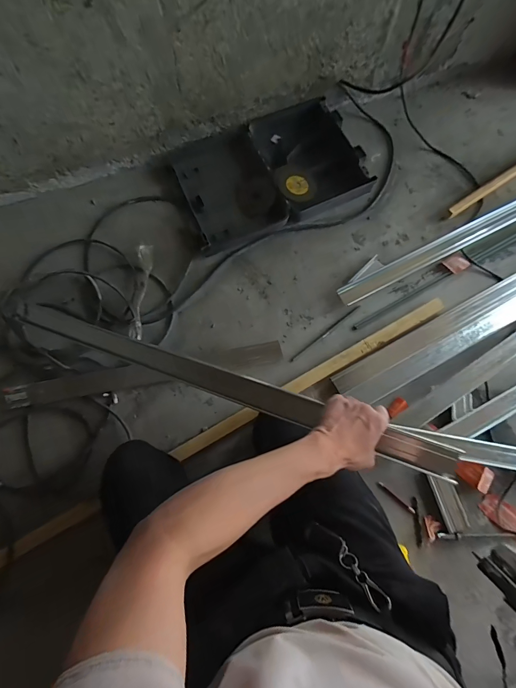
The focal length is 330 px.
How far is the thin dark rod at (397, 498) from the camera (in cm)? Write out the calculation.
Endpoints: (376, 482), (416, 514)
Real size: about 11.3 cm
Size in pixels = sqrt((416 - 376)^2 + (514 - 482)^2) = 51 px
Distance from the camera = focal length * real size / size in pixels = 330 * 11.3 / 51 = 73.1 cm
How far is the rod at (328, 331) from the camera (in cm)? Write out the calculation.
Endpoints: (290, 362), (358, 306)
Real size: about 21.9 cm
Size in pixels = sqrt((358 - 290)^2 + (362 - 306)^2) = 88 px
Distance from the camera = focal length * real size / size in pixels = 330 * 21.9 / 88 = 82.1 cm
